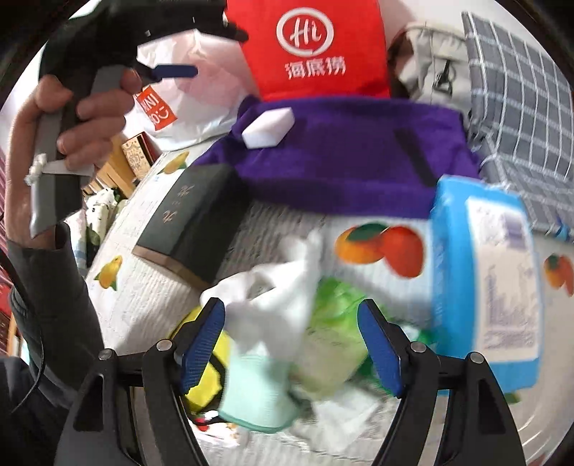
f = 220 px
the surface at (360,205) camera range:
20 cm
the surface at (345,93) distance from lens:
29 cm
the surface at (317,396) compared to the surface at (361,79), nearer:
the surface at (317,396)
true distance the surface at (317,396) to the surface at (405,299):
10 cm
